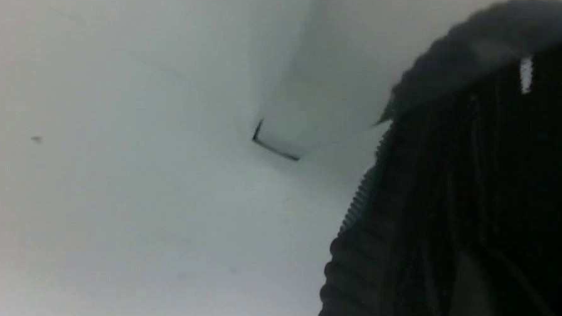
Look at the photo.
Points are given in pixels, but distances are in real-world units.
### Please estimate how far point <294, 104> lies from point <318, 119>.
0.5 inches

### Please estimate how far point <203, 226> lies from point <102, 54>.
3.5 inches

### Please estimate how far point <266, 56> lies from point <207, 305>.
4.5 inches

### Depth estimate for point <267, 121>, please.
10.0 inches

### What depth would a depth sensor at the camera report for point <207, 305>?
9.8 inches

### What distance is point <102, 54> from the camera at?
9.8 inches

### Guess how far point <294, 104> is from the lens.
10.1 inches

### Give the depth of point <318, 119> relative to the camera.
10.1 inches

